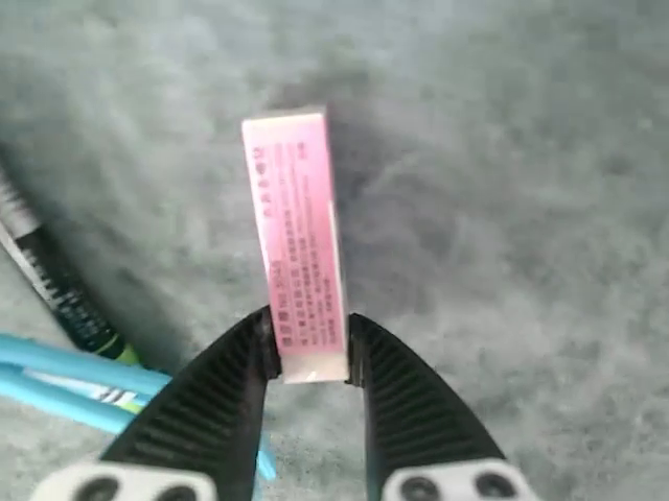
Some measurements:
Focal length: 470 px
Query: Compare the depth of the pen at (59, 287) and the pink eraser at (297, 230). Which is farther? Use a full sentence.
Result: Out of the pen at (59, 287) and the pink eraser at (297, 230), the one further from the camera is the pen.
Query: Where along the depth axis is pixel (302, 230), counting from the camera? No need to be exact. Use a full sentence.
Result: In this image, the depth of pixel (302, 230) is roughly 11 centimeters.
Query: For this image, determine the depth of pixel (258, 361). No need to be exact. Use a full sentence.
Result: From the lens, pixel (258, 361) is about 11 centimeters away.
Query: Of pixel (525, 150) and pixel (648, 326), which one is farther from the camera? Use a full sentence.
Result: Comparing pixel (648, 326) with pixel (525, 150), the object at greater depth is pixel (648, 326).
